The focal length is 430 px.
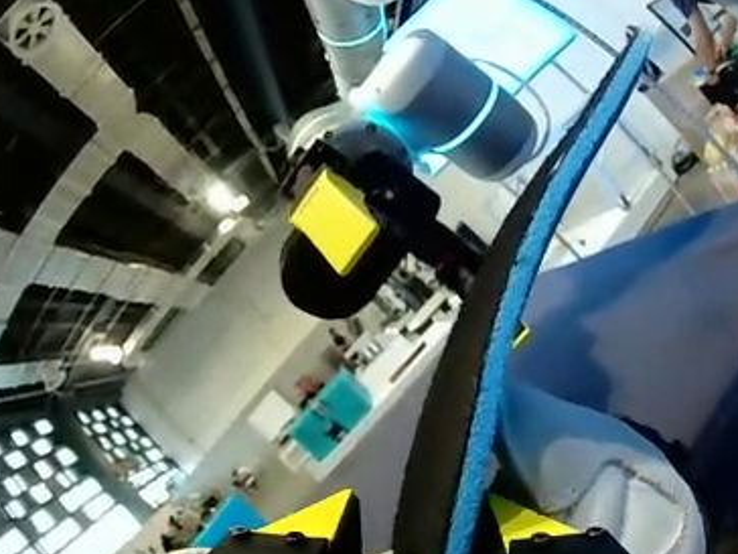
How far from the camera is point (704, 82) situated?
62.38 inches

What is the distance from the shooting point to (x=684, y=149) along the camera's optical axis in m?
2.613

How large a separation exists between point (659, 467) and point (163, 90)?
19.783ft

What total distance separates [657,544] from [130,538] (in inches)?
323.63

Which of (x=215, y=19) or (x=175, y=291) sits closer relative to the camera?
(x=215, y=19)

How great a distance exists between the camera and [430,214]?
0.265 m

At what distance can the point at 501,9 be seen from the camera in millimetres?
1755

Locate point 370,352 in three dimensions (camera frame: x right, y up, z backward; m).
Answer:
(0.006, -0.791, -4.496)

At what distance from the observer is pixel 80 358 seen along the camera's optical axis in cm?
661.1

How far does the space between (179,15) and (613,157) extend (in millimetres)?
4895

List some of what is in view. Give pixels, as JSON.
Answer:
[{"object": "insole", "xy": [534, 240]}]

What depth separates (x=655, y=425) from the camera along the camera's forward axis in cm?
19.1

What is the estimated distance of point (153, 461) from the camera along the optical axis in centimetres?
694.2

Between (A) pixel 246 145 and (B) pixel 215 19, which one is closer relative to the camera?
(B) pixel 215 19

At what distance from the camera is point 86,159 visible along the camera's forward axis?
4.405 meters

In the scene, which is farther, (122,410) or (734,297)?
(122,410)

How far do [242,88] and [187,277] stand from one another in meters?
3.484

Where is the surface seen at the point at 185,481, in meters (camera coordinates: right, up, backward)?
(-3.503, -3.610, -6.747)
